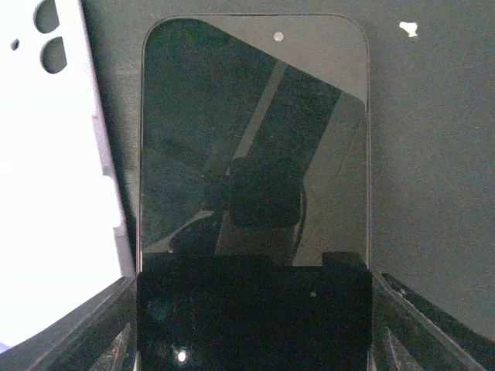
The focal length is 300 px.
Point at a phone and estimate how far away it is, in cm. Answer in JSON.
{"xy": [255, 125], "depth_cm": 9.4}
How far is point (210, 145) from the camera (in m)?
0.10
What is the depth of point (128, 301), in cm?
7.9
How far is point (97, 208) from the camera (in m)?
0.12
